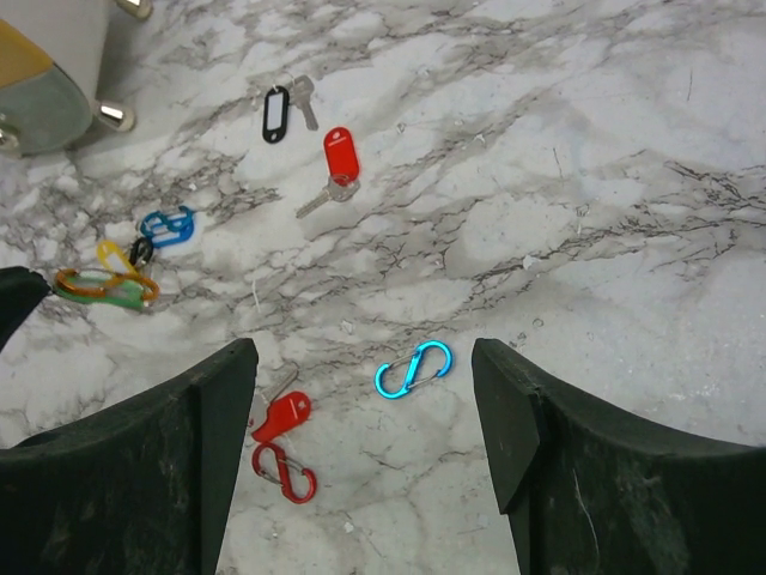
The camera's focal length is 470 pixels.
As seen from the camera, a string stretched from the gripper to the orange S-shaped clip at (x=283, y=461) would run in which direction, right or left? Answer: Left
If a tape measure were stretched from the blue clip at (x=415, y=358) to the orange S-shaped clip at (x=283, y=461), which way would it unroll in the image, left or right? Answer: Left
